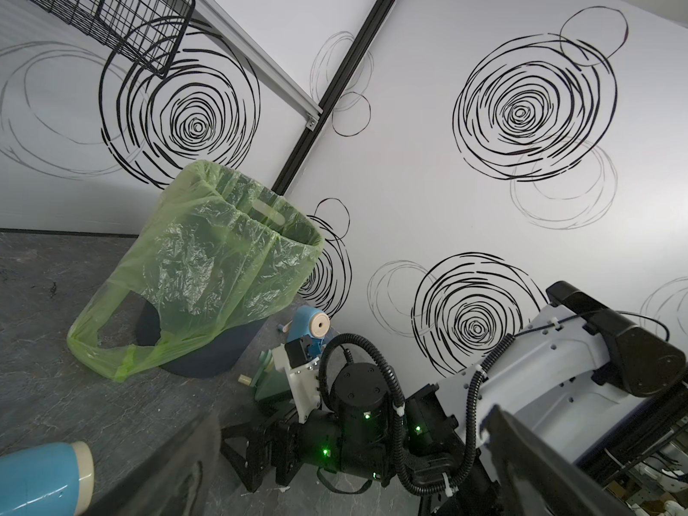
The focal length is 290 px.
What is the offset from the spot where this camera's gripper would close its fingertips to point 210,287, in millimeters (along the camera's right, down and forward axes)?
(-146, -21, 220)

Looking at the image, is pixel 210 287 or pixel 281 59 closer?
pixel 210 287

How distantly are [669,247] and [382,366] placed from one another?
0.69m

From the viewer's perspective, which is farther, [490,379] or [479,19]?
[479,19]

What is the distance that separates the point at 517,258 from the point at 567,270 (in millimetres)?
101

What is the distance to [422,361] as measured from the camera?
2.475 feet

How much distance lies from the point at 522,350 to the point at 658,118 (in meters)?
0.63

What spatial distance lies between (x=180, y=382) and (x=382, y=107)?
746 millimetres

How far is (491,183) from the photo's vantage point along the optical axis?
68.7 centimetres

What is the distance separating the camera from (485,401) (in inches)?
12.03

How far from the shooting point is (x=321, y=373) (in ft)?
1.13

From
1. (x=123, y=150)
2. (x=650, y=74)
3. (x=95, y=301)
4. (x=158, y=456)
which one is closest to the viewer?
(x=158, y=456)

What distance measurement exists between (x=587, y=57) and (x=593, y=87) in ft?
0.21

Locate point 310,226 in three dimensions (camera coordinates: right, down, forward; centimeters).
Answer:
(-5.5, -4.9, 48.4)

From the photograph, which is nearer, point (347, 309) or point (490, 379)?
point (490, 379)

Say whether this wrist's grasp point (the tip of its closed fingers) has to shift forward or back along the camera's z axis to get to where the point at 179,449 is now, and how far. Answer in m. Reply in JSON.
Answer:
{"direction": "back", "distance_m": 0.018}

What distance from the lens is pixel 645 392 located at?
0.29 m

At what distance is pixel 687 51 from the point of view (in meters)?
0.55

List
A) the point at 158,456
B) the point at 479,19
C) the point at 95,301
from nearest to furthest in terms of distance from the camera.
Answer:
1. the point at 158,456
2. the point at 95,301
3. the point at 479,19

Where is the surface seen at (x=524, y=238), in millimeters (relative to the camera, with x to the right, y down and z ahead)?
(422, -41, 661)

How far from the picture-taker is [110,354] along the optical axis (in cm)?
34.4

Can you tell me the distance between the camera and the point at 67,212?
512 mm

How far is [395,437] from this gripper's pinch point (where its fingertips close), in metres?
0.23

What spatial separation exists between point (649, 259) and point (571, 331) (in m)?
0.48

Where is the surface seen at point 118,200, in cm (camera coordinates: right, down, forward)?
(-43.5, -10.4, 57.0)

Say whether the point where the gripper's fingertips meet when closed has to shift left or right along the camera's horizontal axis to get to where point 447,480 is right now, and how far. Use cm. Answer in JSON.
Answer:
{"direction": "right", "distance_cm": 10.6}

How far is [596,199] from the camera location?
61.0 centimetres
